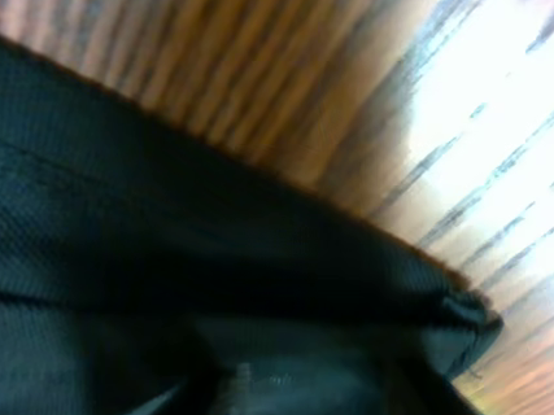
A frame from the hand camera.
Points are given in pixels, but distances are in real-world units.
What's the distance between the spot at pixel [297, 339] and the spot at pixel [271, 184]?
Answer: 36 millimetres
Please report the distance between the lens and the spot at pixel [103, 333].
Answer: 84 millimetres
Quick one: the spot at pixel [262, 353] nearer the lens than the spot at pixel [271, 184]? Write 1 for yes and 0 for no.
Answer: 0
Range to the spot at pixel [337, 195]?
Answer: 70 millimetres
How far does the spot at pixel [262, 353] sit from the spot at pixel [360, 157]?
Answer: 47 millimetres
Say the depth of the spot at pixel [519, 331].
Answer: 94 millimetres
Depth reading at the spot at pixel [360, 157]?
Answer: 66 millimetres
